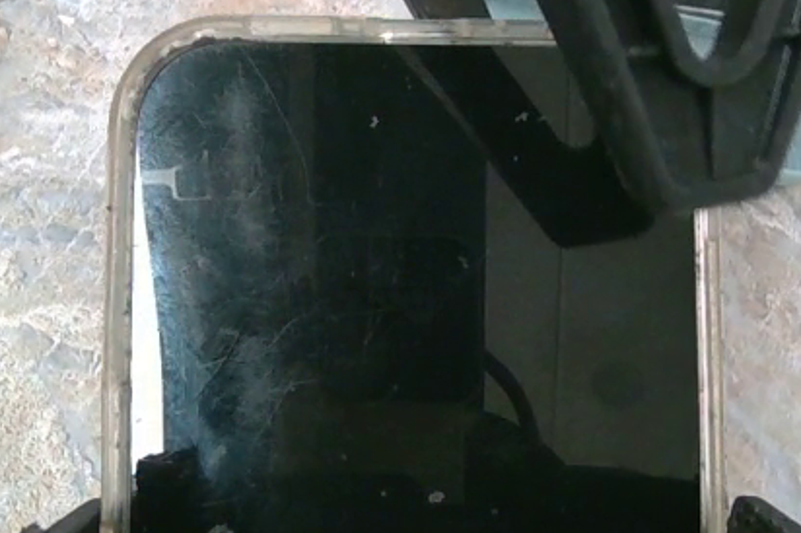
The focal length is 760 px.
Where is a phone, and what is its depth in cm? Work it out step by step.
Position in the image: (415, 475)
Edge pixels: (104, 372), (718, 372)
Size in pixels = 718 - 104 = 614 px
Physical size ≈ 7.6 cm
Distance = focal length * physical size / size in pixels = 760 * 7.6 / 614 = 9.4 cm
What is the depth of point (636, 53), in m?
0.071
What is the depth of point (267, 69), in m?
0.093
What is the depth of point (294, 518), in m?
0.090
